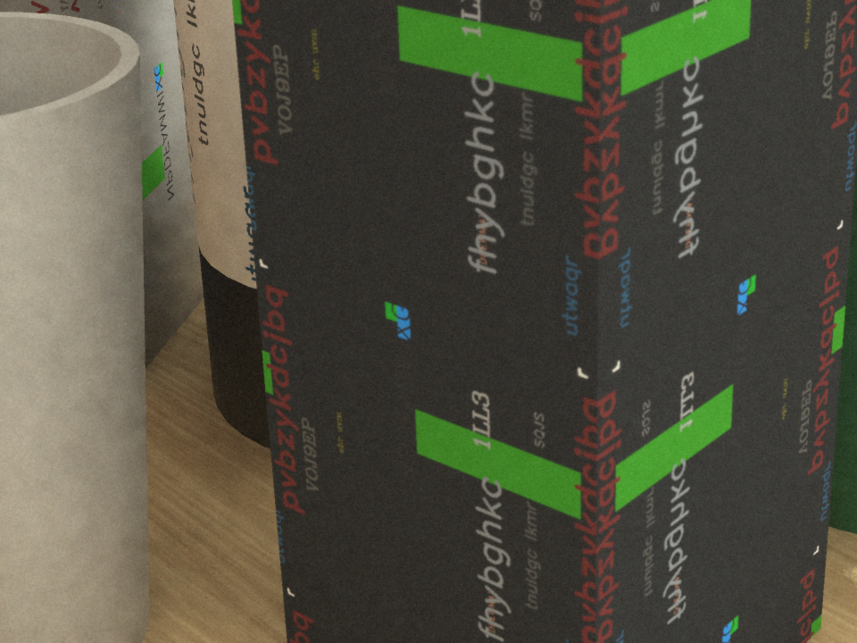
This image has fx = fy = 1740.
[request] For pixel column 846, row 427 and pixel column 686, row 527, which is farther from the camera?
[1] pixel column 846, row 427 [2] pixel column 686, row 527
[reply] [1] pixel column 846, row 427
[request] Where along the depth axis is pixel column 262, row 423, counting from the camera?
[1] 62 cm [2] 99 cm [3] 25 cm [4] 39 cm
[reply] [4] 39 cm
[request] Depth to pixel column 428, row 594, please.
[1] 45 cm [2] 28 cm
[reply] [2] 28 cm
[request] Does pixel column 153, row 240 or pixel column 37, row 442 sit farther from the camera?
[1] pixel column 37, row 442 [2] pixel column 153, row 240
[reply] [2] pixel column 153, row 240
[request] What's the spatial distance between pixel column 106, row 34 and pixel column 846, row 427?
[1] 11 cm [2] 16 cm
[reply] [2] 16 cm
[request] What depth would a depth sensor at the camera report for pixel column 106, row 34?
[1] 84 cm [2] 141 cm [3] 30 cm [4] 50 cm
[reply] [3] 30 cm
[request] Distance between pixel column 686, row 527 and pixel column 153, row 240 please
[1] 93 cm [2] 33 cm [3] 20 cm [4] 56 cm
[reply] [3] 20 cm
